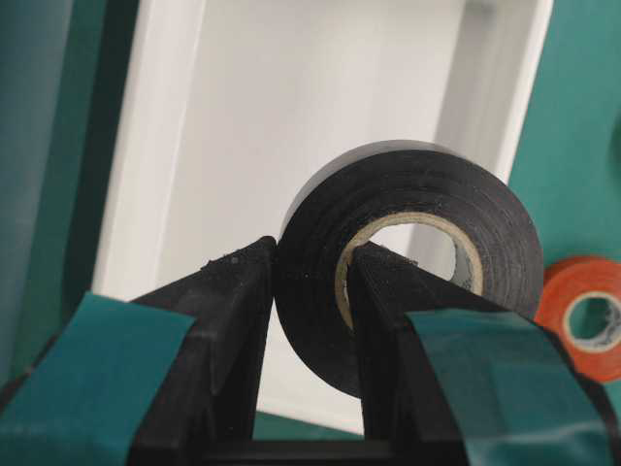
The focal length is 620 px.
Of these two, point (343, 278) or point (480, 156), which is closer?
point (343, 278)

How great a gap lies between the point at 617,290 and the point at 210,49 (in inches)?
11.18

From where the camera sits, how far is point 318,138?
1.261ft

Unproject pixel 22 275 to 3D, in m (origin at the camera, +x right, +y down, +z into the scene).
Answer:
(-0.181, 0.030, 0.402)

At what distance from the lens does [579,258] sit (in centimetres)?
36.9

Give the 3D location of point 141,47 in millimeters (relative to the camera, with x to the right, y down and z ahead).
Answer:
(-92, -105, 356)

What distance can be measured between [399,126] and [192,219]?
0.143 m

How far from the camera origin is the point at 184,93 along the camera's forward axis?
1.259 feet

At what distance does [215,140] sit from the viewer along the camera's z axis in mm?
388

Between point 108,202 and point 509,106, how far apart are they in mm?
239

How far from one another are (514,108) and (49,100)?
282 mm

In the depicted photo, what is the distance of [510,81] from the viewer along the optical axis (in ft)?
1.160

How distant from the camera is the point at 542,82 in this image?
1.213ft

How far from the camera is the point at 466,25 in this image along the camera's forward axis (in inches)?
14.61

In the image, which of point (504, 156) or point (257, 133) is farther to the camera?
point (257, 133)

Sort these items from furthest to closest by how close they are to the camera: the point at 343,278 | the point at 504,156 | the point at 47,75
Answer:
the point at 47,75, the point at 504,156, the point at 343,278

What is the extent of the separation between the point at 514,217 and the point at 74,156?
31.7cm

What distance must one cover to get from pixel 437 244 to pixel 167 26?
8.29 inches

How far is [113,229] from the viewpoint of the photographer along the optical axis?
364 millimetres

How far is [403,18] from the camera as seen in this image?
0.371 m

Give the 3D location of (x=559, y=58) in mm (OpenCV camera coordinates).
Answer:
(155, -102, 367)

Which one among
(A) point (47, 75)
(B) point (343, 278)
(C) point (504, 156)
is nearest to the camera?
(B) point (343, 278)

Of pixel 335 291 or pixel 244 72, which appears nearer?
pixel 335 291
